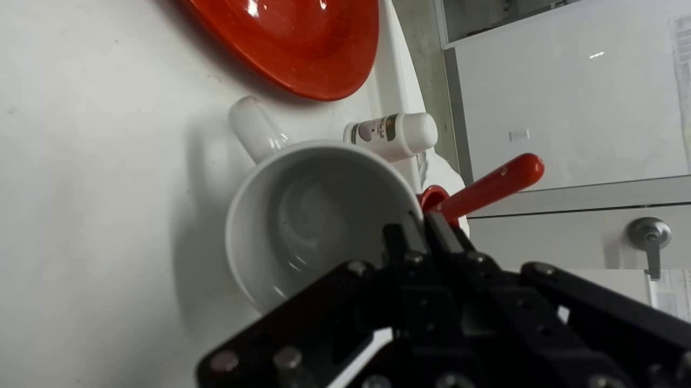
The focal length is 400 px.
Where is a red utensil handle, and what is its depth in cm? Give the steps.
Location: (516, 175)
Edges: (484, 176), (497, 200)
Span in pixels = sqrt((497 - 484)^2 + (200 - 176)^2) = 27 px
Physical span: about 1.4 cm
Distance = focal length * physical span / span in pixels = 400 * 1.4 / 27 = 20.7 cm
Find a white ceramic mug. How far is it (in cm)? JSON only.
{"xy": [322, 193], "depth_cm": 20.6}
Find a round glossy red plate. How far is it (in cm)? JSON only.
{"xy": [303, 41], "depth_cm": 29.7}
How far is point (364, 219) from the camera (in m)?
0.203
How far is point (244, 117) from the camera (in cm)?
20.5
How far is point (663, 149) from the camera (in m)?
2.387
